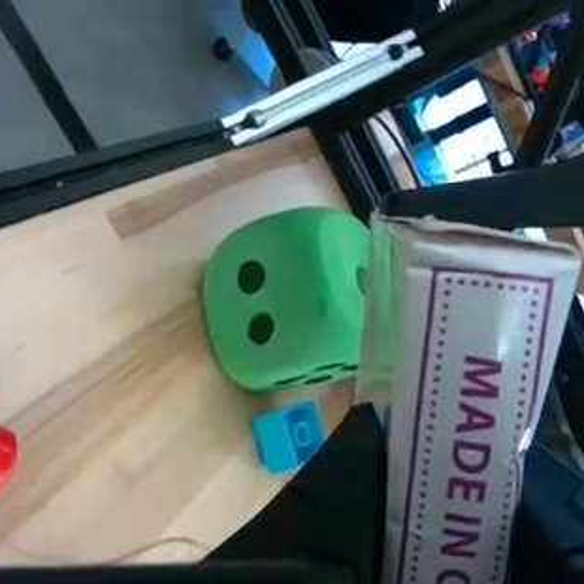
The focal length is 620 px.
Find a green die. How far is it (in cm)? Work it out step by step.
Position in the image: (283, 294)
Edge pixels: (286, 211), (286, 387)
Size in the image = 387 − 211 = 176 px
Physical size ≈ 8.8 cm
Depth = focal length × physical size ÷ size in the image = 620 × 8.8 ÷ 176 = 31.0 cm
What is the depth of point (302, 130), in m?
0.480
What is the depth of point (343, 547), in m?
0.060
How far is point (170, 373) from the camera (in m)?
0.293
